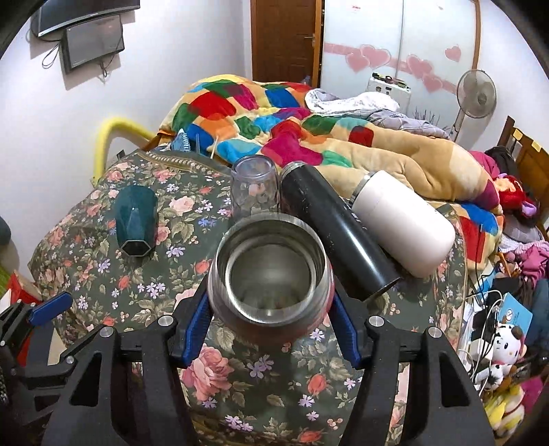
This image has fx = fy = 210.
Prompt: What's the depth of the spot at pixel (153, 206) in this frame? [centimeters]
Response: 27.9 centimeters.

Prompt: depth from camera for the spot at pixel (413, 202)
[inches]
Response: 7.9 inches.

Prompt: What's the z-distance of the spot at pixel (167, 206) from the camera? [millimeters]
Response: 331 millimeters.

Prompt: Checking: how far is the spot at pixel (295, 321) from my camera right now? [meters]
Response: 0.075 meters.

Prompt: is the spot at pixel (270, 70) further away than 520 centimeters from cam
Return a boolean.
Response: False

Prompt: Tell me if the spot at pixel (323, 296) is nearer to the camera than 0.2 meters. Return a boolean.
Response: True

